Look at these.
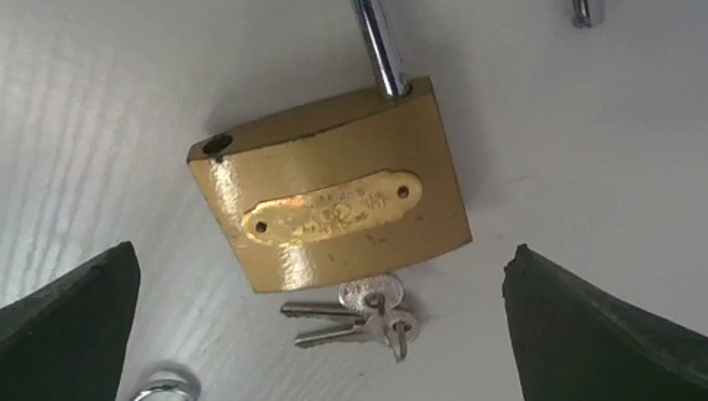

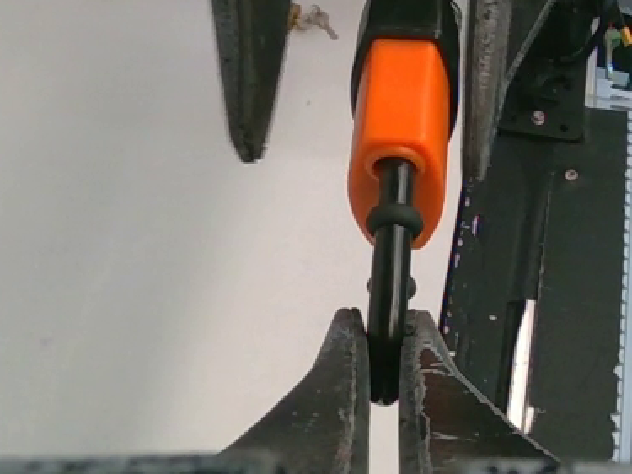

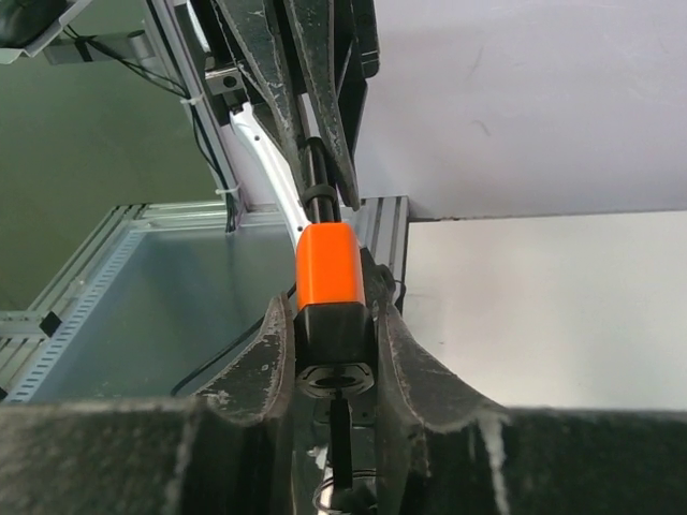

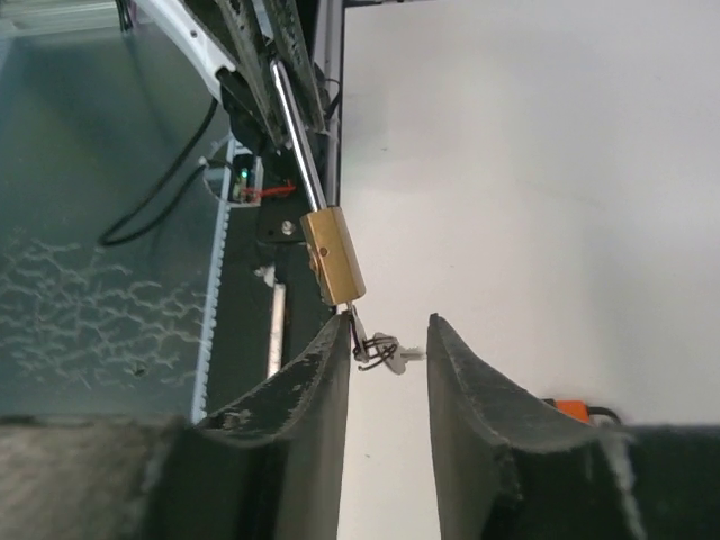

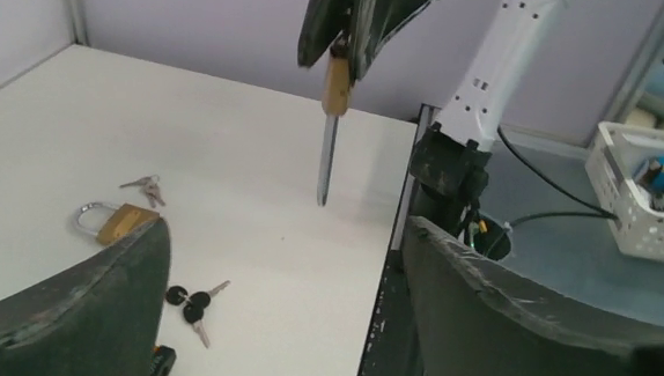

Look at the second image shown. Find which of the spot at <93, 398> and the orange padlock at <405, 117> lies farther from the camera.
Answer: the spot at <93, 398>
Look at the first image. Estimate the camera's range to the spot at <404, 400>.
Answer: 25 cm
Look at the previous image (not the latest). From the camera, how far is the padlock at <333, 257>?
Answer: 13 cm
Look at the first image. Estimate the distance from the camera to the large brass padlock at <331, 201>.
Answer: 17 cm
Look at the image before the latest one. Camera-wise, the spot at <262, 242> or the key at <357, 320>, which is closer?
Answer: the key at <357, 320>
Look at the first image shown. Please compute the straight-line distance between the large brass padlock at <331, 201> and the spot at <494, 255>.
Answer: 6 cm
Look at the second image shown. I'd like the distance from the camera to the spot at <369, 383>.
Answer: 10 cm
